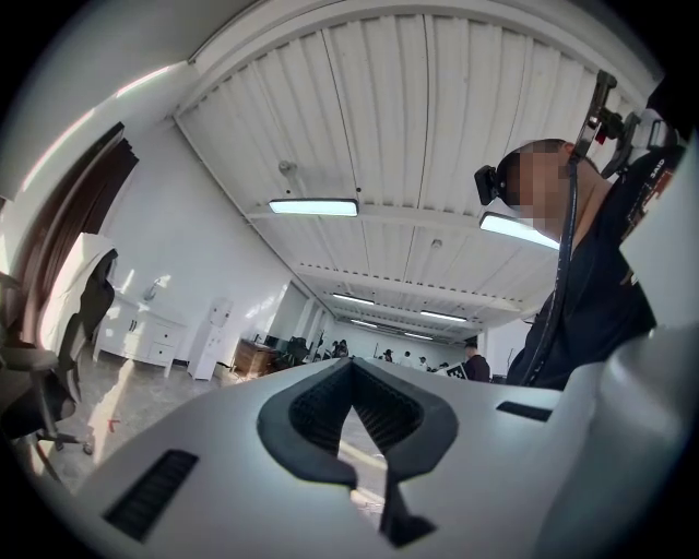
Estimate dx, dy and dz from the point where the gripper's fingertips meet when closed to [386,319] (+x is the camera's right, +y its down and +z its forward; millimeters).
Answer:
(1309, 1469, 5563)

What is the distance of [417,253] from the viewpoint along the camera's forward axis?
2.57 metres

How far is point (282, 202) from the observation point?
1844 mm

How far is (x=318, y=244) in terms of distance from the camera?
3.18m

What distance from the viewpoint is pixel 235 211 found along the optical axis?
248.9 centimetres

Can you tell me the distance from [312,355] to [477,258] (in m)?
5.46

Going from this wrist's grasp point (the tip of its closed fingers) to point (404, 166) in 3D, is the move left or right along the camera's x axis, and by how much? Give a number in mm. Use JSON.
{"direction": "right", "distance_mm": 554}

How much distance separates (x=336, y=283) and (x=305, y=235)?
1981 millimetres

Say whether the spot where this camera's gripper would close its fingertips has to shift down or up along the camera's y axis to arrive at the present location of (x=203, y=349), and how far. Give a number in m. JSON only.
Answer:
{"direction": "down", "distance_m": 1.028}

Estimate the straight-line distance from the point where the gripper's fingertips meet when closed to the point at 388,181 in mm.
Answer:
1939

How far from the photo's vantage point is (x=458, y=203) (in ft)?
5.18

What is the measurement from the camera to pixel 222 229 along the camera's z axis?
2.33 metres

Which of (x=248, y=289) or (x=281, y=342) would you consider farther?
(x=281, y=342)

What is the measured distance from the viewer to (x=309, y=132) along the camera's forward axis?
1.35m

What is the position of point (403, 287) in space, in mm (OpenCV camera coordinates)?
(1204, 247, 3533)

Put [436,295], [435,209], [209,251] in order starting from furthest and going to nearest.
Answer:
[436,295] → [209,251] → [435,209]

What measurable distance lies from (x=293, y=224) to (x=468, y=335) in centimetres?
654.7

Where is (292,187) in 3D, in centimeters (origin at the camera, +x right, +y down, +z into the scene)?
(-78.8, -124.3, 206.8)

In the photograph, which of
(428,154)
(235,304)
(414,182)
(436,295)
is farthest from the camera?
(436,295)

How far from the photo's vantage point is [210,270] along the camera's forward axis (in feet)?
7.35

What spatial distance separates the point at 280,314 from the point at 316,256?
2135 millimetres

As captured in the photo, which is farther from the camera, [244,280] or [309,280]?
[309,280]

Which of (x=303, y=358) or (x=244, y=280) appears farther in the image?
(x=303, y=358)

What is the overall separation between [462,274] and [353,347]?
453.2 cm

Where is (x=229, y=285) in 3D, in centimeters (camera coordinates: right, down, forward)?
(-218.0, 16.5, 264.8)

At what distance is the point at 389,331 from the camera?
579.0cm

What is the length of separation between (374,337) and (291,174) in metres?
5.71
